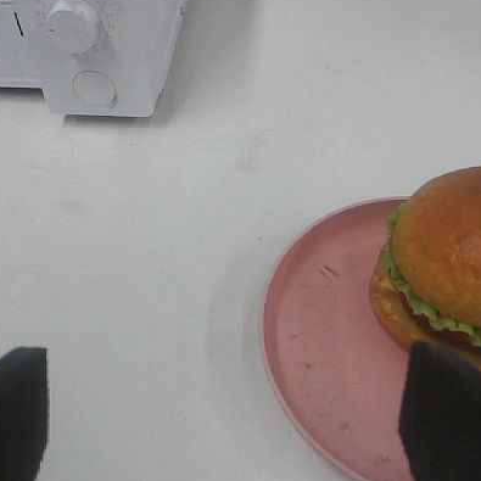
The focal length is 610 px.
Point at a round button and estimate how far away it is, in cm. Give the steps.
Pixel: (94, 87)
Endpoints: (73, 88), (115, 88)
Apparent size = 115 - 73 = 42 px
Real size ≈ 3.5 cm
Depth = focal length * real size / apparent size = 610 * 3.5 / 42 = 50.8 cm
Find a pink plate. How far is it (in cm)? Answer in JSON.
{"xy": [335, 367], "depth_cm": 38.4}
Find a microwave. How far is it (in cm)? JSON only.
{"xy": [83, 32], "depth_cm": 44.3}
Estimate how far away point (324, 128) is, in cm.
53.0
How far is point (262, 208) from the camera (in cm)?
47.5
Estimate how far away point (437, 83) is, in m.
0.564
